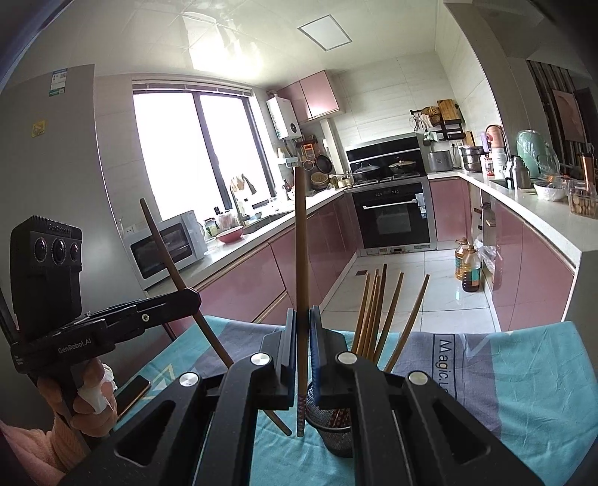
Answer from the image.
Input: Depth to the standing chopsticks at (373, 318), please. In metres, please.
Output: About 0.216 m.
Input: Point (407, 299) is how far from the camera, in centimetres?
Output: Approximately 159.6 cm.
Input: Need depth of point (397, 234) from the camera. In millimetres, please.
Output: 2298 mm from the camera.
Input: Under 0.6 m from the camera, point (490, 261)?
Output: nope
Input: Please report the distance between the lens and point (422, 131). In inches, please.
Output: 83.2 in from the camera.
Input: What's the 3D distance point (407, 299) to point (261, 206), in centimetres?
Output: My estimate is 154.9 cm.
